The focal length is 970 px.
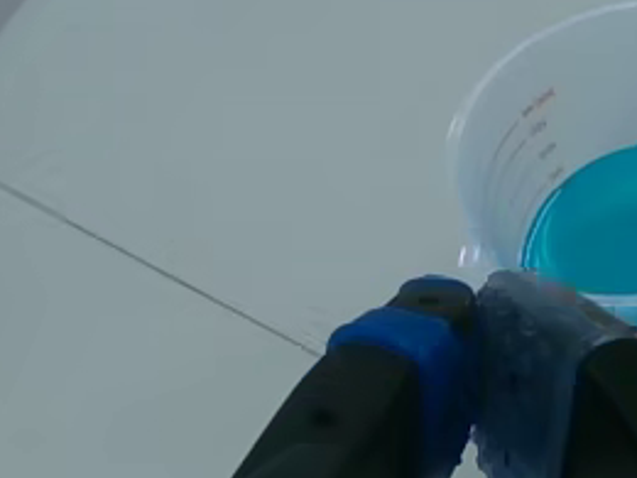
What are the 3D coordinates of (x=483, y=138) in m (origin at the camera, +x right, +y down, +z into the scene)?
(0.046, -0.028, 0.265)

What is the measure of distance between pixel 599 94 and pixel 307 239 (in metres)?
0.128

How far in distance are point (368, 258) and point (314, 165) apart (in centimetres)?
5.2

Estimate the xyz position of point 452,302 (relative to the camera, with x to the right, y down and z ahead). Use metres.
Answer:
(0.017, 0.008, 0.124)

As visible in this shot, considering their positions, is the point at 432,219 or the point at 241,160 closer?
the point at 432,219

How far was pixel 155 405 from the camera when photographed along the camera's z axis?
35.5cm

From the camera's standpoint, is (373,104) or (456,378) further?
(373,104)

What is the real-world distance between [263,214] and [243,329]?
49 mm

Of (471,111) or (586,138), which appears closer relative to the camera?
(471,111)

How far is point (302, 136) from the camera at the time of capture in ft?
1.276

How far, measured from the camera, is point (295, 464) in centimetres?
8.6

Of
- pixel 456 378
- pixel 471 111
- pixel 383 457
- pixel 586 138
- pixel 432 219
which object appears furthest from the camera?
pixel 432 219

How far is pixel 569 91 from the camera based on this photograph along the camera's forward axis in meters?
0.275

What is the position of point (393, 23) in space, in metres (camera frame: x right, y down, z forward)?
(0.031, -0.088, 0.400)

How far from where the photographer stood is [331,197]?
0.368 m

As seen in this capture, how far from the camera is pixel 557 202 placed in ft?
0.982

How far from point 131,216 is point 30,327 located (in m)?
0.060

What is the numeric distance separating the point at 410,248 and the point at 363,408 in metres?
0.248

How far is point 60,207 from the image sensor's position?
1.401 feet

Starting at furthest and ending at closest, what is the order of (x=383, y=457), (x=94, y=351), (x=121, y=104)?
(x=121, y=104) → (x=94, y=351) → (x=383, y=457)

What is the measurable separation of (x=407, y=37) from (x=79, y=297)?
0.555 ft

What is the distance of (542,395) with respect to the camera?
11.1 centimetres

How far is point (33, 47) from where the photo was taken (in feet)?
1.609
